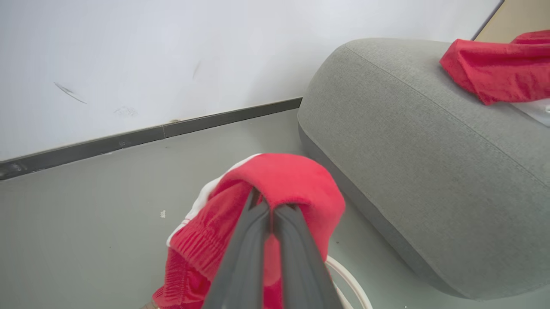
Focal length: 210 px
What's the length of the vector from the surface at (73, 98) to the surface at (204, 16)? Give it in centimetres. Straight line: 30.7 centimeters.
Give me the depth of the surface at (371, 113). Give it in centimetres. Roughly 38.8 centimeters.
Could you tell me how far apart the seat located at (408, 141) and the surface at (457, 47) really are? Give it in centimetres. I'd say 17.3 centimeters.
